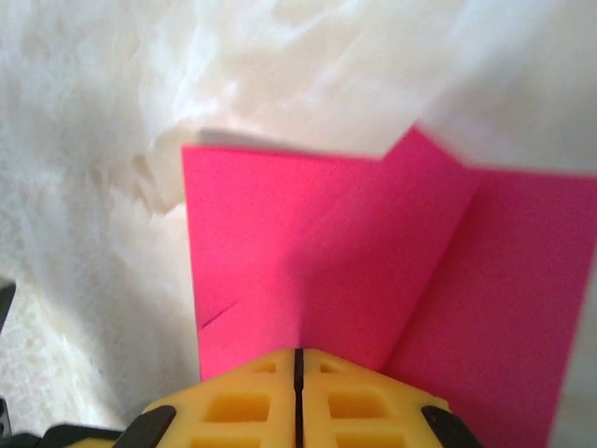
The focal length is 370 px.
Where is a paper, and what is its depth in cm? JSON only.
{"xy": [328, 254], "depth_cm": 8.1}
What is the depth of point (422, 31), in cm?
6.3
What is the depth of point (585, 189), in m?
0.053
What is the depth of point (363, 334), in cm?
7.9
